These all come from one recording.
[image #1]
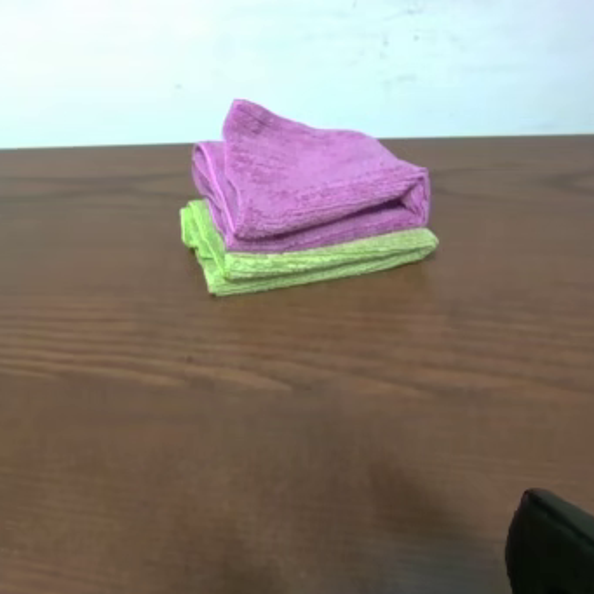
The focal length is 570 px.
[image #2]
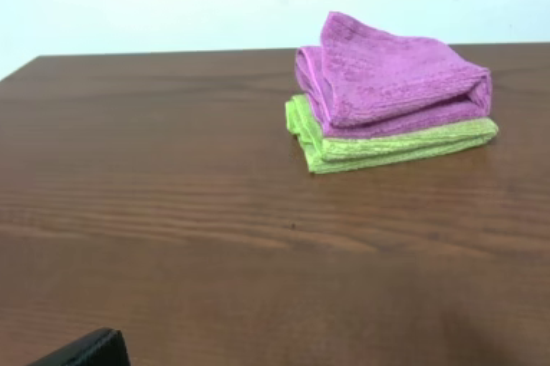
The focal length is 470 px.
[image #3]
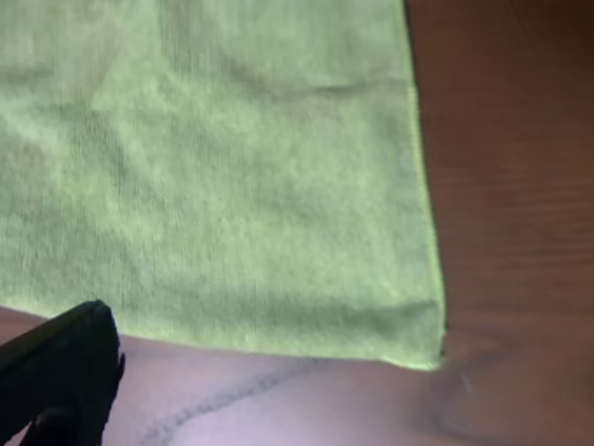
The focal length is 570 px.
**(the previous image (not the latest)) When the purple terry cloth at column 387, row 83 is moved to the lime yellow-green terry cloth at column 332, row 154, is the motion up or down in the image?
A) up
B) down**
B) down

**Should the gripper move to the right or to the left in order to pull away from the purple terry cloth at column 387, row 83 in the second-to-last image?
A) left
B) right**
A) left

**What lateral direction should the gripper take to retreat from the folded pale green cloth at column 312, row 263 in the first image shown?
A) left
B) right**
A) left

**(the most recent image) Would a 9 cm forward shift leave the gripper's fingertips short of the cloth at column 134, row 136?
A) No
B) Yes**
B) Yes

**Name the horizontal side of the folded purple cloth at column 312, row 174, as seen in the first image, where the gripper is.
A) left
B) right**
A) left

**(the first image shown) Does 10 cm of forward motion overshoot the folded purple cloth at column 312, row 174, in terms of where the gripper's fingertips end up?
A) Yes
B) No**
B) No

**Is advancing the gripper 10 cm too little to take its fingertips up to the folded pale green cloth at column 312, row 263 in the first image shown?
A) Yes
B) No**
A) Yes

